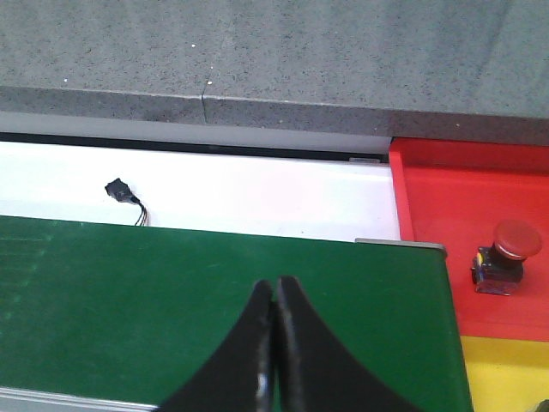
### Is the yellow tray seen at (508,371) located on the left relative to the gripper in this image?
Nope.

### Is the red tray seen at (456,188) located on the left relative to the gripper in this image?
Nope.

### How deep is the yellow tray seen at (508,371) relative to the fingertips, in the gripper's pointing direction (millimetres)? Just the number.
181

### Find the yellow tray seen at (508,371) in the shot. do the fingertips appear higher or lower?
Higher.

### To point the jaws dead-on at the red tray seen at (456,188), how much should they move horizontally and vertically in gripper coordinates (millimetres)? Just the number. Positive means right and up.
[215, -93]

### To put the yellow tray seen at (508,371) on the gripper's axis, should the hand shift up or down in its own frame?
down

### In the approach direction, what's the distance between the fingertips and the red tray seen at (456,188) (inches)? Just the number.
14.4

